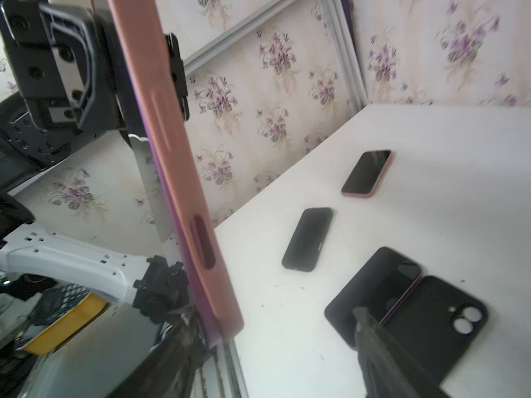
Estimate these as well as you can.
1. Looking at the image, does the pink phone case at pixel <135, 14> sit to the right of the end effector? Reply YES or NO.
NO
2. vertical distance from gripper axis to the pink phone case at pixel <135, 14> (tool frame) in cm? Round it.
The pink phone case at pixel <135, 14> is 10 centimetres up.
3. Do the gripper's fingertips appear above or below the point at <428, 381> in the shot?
In the shot, the gripper's fingertips are above the point at <428, 381>.
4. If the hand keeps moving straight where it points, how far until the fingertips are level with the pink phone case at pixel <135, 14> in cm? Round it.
Still 2 centimetres.
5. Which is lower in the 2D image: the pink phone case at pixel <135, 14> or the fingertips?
The fingertips are lower in the 2D image.
